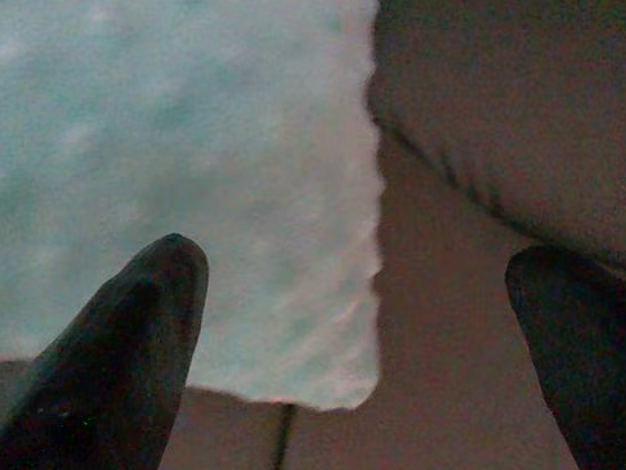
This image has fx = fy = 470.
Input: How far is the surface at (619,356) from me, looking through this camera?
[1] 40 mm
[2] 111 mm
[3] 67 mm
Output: [3]
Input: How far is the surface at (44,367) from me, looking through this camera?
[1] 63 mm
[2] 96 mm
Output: [1]
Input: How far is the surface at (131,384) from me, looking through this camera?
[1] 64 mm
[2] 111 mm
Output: [1]
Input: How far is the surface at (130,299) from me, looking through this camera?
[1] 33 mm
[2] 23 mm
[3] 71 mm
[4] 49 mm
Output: [3]
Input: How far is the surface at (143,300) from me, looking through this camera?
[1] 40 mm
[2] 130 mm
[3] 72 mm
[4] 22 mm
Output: [3]
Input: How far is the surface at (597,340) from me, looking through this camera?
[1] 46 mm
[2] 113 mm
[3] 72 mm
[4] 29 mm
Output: [3]
